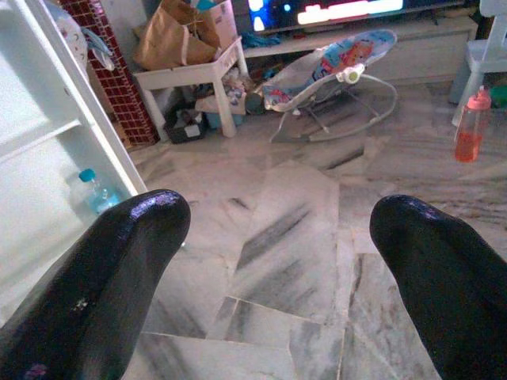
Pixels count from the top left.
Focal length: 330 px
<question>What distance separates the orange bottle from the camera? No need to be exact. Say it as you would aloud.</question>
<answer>One hundred twelve centimetres.</answer>
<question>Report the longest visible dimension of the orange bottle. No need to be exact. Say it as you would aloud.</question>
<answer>Twenty-seven centimetres.</answer>
